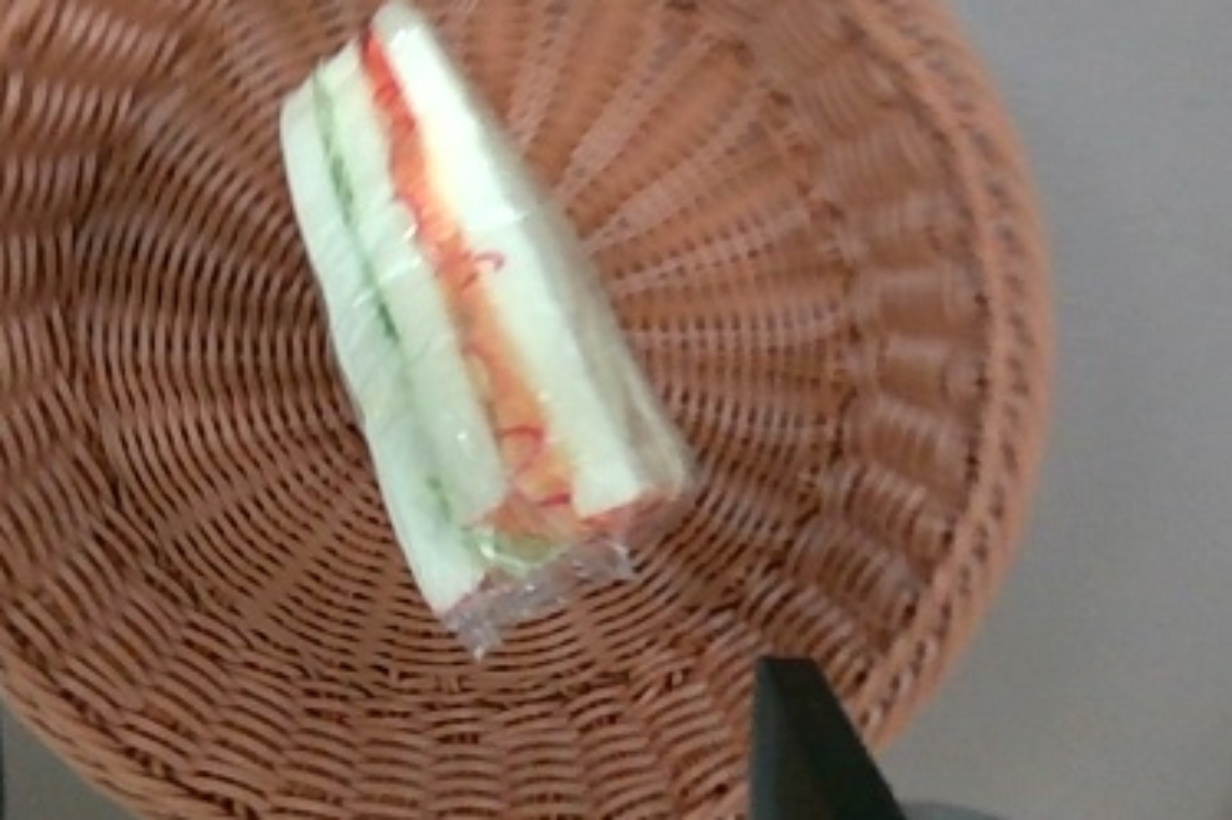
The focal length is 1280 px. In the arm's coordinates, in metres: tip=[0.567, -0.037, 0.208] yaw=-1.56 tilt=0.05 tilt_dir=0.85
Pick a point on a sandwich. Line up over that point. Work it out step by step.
Sandwich: at (469, 314)
Where the gripper would land: (434, 470)
Gap right in the picture ≈ 0.007 m
Gap up in the picture ≈ 0.028 m
Picture right, in the arm's axes = (cos(yaw), sin(yaw)) = (cos(-1.56), sin(-1.56)) = (0.011, -1.000)
Picture up, in the arm's axes = (-sin(yaw), cos(yaw)) = (1.000, 0.011)
Move = gap right × picture right + gap up × picture up = 0.007 × (0.011, -1.000) + 0.028 × (1.000, 0.011) = (0.028, -0.007) m
Goal = tip + move = (0.567, -0.037) + (0.028, -0.007) = (0.595, -0.044) m
Length of the move = √(0.028² + (-0.007)²) = 0.029 m
Lined up before moving (within 0.02 m)? 0.029 ≥ 0.02, so no
